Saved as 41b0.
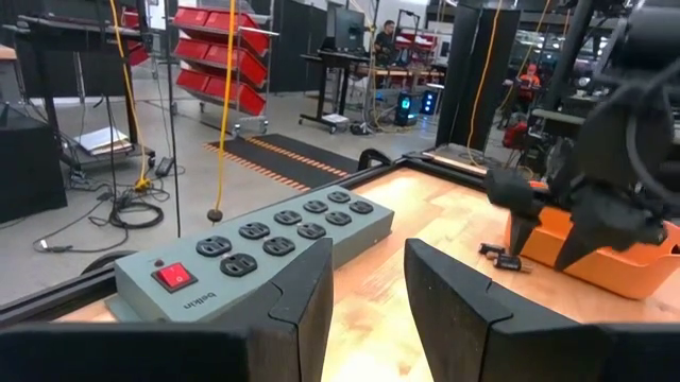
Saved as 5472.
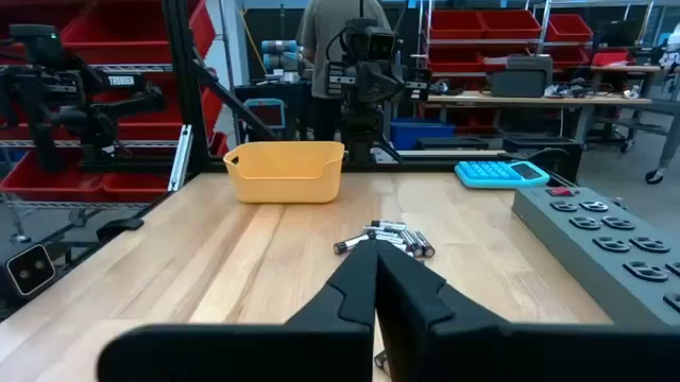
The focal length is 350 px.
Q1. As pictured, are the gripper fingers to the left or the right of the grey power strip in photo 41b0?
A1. right

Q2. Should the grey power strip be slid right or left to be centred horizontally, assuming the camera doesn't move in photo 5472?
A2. left

